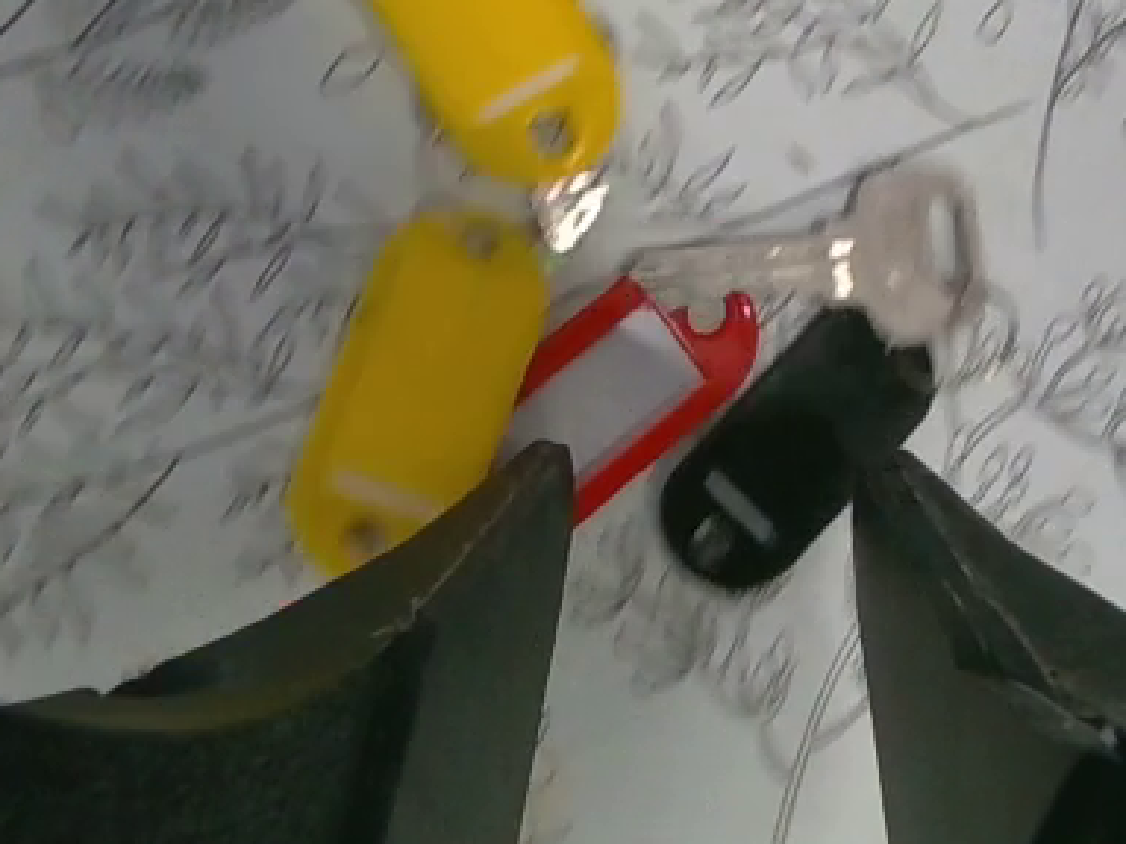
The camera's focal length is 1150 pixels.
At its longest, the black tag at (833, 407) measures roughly 0.041 metres.
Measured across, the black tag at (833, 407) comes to 0.021 metres.
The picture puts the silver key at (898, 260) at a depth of 0.167 metres.
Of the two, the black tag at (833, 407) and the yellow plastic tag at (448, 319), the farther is the black tag.
